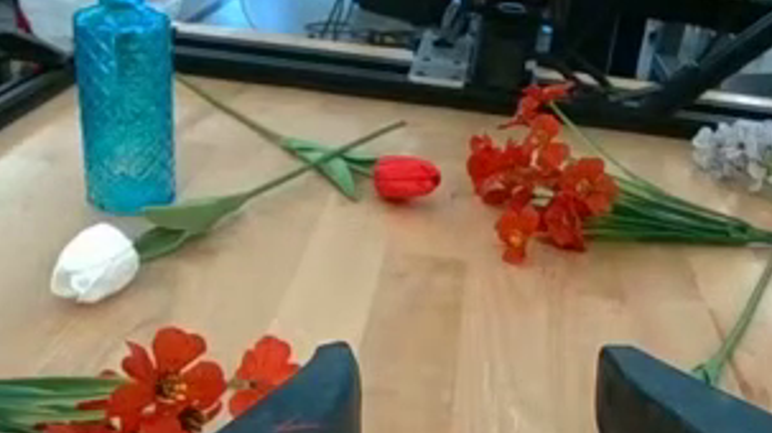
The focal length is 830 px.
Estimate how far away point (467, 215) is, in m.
0.56
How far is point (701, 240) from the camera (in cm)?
55.4
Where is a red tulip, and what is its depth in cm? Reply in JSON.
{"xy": [403, 174], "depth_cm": 55.9}
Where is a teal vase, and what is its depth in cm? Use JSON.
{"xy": [121, 29], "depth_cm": 46.8}
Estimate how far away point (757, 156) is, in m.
0.65
